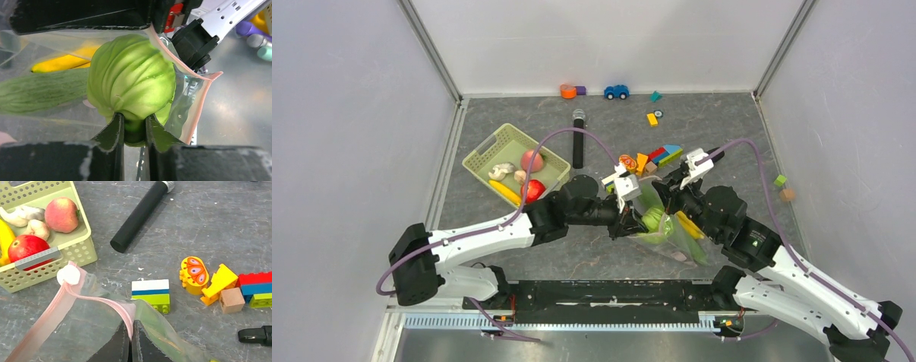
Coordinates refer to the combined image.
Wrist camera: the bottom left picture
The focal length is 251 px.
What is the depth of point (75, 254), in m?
0.469
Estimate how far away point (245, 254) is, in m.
0.472
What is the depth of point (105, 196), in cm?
61.3
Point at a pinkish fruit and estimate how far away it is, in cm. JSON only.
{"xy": [62, 214], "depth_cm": 51.4}
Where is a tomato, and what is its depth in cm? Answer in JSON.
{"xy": [23, 247], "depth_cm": 45.7}
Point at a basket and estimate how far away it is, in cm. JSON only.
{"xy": [84, 252], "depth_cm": 47.3}
